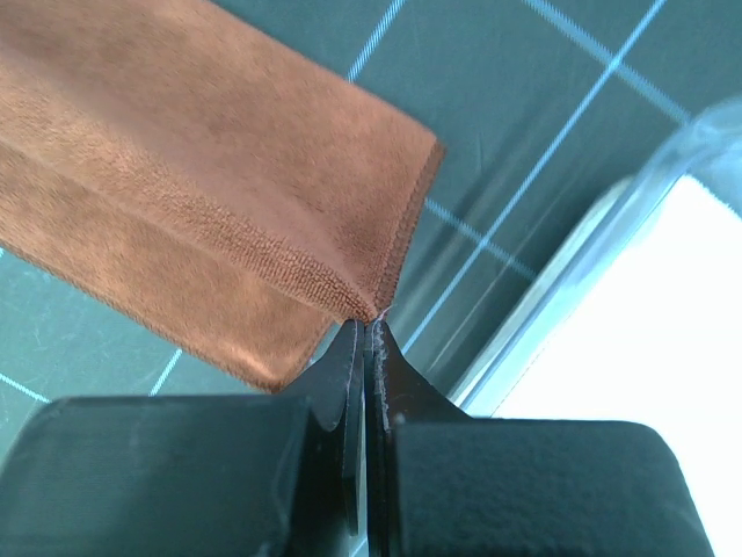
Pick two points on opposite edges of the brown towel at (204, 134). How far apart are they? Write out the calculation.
Physical size ≈ 16.2 cm
Endpoints: (109, 303), (261, 33)
Size in the image = √((261 - 109)² + (303 - 33)²) = 310 px
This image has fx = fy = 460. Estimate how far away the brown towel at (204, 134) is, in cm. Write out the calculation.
Distance from the camera = focal length · physical size / size in the image = 460 · 16.2 / 310 = 24.0 cm
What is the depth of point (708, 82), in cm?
22.6
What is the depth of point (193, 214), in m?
0.16
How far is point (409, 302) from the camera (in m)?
0.25
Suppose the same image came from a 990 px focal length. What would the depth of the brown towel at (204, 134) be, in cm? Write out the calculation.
Distance from the camera = focal length · physical size / size in the image = 990 · 16.2 / 310 = 51.7 cm
